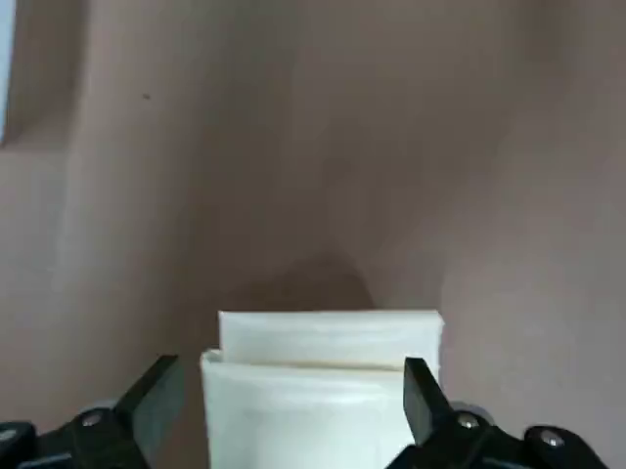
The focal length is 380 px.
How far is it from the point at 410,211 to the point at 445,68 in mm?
125

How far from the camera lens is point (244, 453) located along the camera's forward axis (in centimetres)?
26.0

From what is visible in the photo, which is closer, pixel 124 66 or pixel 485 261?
pixel 124 66

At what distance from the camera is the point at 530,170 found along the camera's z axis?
34.8 cm

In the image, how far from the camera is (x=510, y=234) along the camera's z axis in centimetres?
35.1

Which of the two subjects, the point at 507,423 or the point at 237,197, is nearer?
the point at 237,197

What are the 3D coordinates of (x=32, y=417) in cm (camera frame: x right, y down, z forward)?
(-21.4, 13.5, 28.6)

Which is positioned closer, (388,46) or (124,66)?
(124,66)

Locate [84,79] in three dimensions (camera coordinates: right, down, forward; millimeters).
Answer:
(-164, -114, 268)

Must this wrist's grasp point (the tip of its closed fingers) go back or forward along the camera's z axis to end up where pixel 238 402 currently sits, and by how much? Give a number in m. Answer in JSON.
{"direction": "forward", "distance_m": 0.097}

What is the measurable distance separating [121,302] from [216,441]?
0.12 meters

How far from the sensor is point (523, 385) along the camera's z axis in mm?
371

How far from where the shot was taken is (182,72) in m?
0.28

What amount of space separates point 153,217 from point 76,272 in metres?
0.07

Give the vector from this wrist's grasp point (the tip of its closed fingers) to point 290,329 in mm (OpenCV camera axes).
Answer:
(-9, 11, 105)

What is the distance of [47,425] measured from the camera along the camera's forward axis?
0.29m

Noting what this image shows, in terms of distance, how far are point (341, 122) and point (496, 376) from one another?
0.28m

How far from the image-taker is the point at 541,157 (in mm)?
348

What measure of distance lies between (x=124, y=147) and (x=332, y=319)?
0.20 meters

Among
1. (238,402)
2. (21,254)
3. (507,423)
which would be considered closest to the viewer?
(238,402)

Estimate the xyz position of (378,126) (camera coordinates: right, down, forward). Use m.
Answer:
(0.053, -0.095, 0.317)

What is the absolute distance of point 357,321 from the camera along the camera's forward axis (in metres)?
0.26

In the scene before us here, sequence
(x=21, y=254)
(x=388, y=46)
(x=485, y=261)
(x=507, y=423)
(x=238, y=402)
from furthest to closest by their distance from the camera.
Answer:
(x=507, y=423), (x=485, y=261), (x=388, y=46), (x=21, y=254), (x=238, y=402)

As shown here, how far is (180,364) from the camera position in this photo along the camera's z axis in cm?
14.2

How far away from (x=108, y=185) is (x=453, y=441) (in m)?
0.28

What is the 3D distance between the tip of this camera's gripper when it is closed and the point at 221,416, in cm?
13.6

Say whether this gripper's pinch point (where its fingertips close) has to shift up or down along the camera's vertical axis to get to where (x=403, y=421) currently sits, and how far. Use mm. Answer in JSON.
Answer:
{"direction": "down", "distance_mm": 67}
